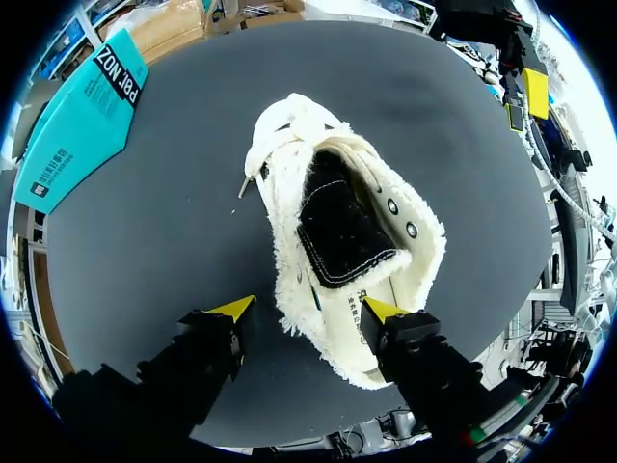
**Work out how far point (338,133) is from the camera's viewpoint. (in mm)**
109 millimetres.

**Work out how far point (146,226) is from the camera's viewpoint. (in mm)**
174 millimetres.

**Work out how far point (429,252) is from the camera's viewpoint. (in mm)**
94 millimetres.

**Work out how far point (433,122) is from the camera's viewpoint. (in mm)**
230 millimetres.

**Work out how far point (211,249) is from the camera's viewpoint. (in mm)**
176 millimetres.

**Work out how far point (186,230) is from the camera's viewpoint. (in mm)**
177 millimetres.

